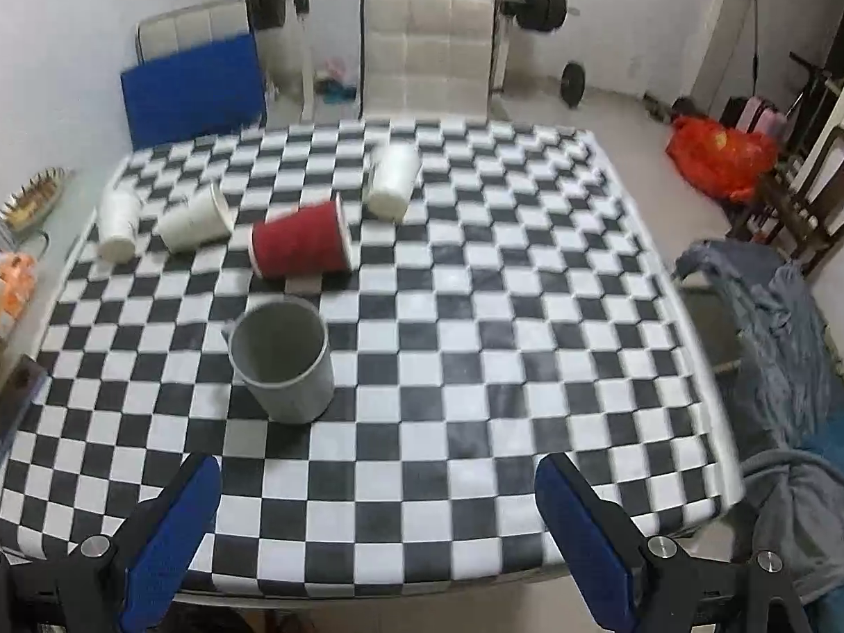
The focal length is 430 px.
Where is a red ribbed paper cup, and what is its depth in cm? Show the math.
Position in the image: (308, 242)
Endpoints: (291, 214), (306, 274)
Span in the image = √((306 − 291)² + (274 − 214)²) = 62 px
Real span ≈ 7.0 cm
Distance = focal length × real span ÷ span in the image = 430 × 7.0 ÷ 62 = 48.5 cm
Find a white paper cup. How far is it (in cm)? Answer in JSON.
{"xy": [200, 219], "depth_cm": 49.3}
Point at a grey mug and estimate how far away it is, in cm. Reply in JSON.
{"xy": [277, 345], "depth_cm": 38.4}
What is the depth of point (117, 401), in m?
0.418
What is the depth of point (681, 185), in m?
1.805
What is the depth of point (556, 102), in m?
2.164
